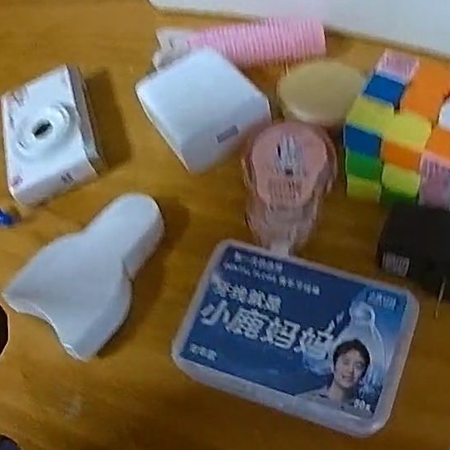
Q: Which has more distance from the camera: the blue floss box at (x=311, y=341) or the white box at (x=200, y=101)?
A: The white box
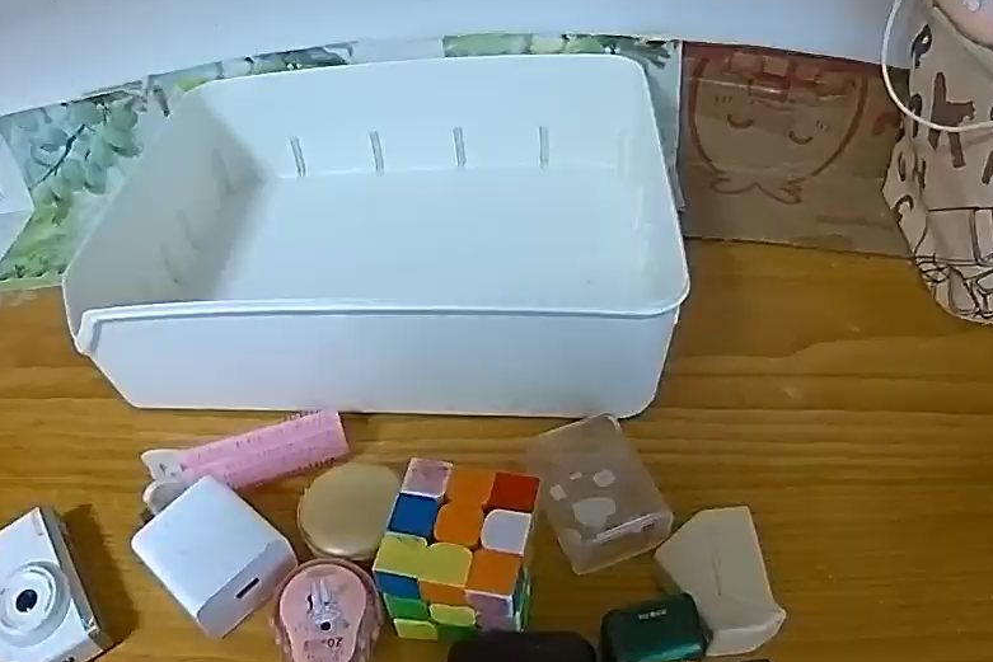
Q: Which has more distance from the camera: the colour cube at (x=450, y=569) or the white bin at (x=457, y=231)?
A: The white bin
